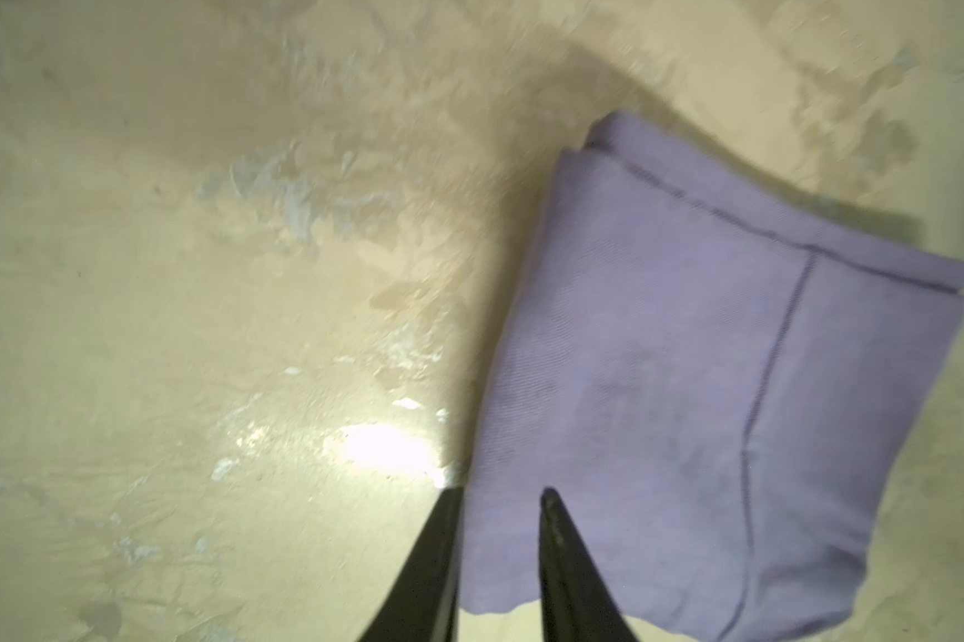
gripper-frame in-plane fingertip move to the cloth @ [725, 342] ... 4.6 inches to the right; 0.8 inches down.
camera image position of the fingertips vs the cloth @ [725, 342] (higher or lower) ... Lower.
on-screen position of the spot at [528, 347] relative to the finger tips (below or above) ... Above.
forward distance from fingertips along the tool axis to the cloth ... 4.2 inches.
